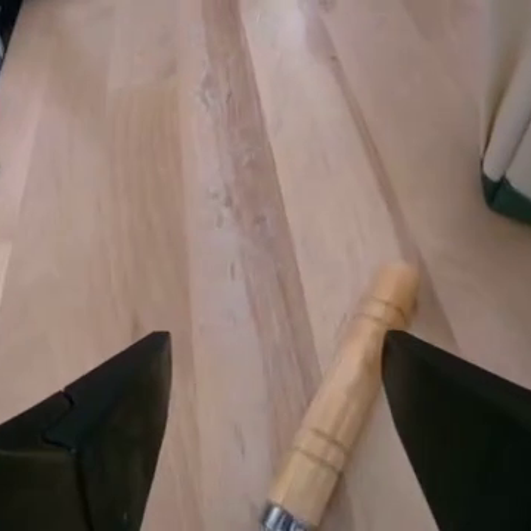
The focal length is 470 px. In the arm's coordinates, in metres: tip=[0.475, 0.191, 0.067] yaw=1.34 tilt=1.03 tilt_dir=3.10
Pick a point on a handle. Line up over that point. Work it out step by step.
Handle: pixel (345, 398)
Going straight down, the gripper lands at: (312, 423)
Offset right in the image ≈ 0.012 m
Offset up in the image ≈ 0.008 m
Image right, in the arm's axes = (cos(yaw), sin(yaw)) = (cos(1.34), sin(1.34)) = (0.229, 0.973)
Image up, in the arm's axes = (-sin(yaw), cos(yaw)) = (-0.973, 0.229)
Move = offset right · image right + offset up · image up = 0.012 · (0.229, 0.973) + 0.008 · (-0.973, 0.229) = (-0.005, 0.014) m
Goal = tip + move = (0.475, 0.191) + (-0.005, 0.014) = (0.470, 0.205) m
Distance to move = √((-0.005)² + 0.014²) = 0.015 m
Lined up to begin with (within 0.02 m)? 0.015 < 0.02, so yes
